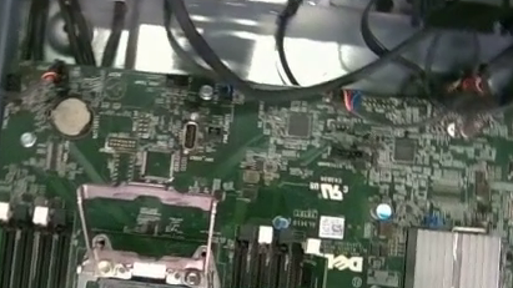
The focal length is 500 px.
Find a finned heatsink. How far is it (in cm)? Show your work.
Location: (453, 271)
Edges: (407, 267), (499, 275)
Span in the image = √((499 - 407)² + (275 - 267)²) = 92 px
Real span ≈ 4.7 cm
Distance from the camera = focal length · real span / span in the image = 500 · 4.7 / 92 = 25.5 cm
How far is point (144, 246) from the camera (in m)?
0.27
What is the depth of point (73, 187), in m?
0.27
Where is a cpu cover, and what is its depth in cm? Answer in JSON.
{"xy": [147, 228], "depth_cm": 26.7}
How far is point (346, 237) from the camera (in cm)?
26.4
